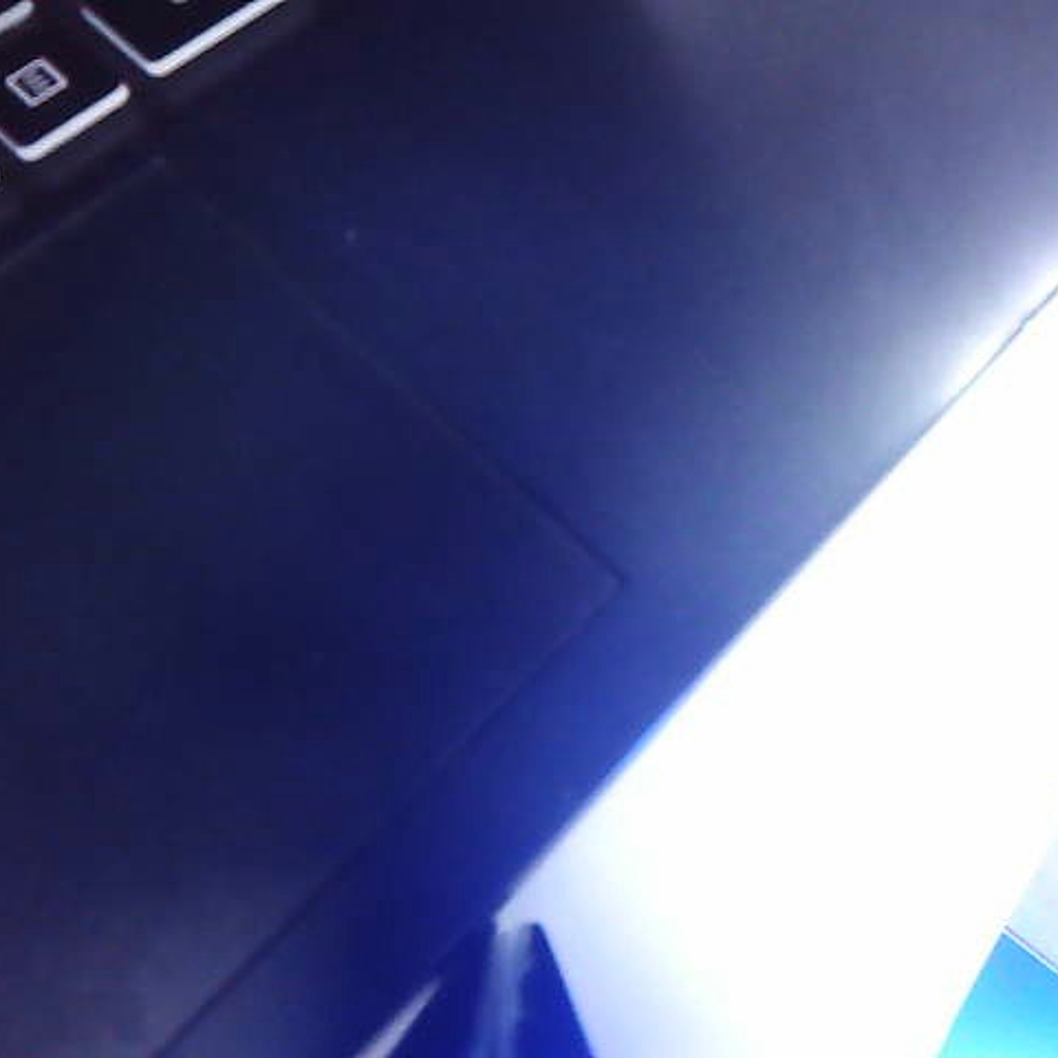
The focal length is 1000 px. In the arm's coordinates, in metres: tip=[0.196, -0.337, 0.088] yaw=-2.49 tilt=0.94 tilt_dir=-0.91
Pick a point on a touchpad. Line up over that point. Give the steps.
Touchpad: pixel (208, 594)
Where the gripper would land: (509, 932)
Offset right in the picture ≈ -0.028 m
Offset up in the picture ≈ 0.028 m
Picture right, in the arm's axes = (cos(yaw), sin(yaw)) = (cos(-2.49), sin(-2.49)) = (-0.795, -0.606)
Picture up, in the arm's axes = (-sin(yaw), cos(yaw)) = (0.606, -0.795)
Move = offset right * picture right + offset up * picture up = -0.028 * (-0.795, -0.606) + 0.028 * (0.606, -0.795) = (0.039, -0.005) m
Target = tip + move = (0.196, -0.337) + (0.039, -0.005) = (0.235, -0.342) m
Distance to move = sqrt(0.039^2 + (-0.005)^2) = 0.039 m
Lined up before the move (within 0.02 m)? 0.039 >= 0.02, so no
